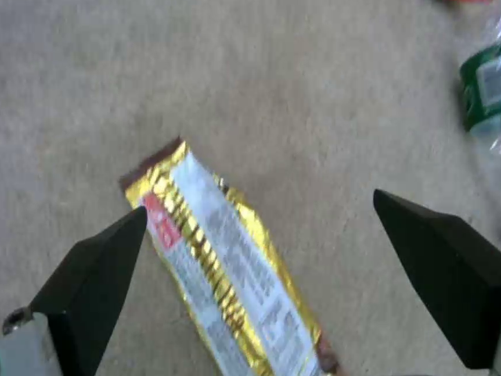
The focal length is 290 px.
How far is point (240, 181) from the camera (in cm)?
23.1
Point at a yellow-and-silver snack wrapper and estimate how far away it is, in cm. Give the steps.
Location: (233, 264)
Edges: (182, 298), (275, 248)
Apparent span = sqrt((275 - 182)^2 + (298 - 248)^2) = 106 px
True span: about 7.5 cm
Distance = focal length * true span / apparent span = 290 * 7.5 / 106 = 20.5 cm
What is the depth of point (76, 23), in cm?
22.5
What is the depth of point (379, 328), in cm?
23.4
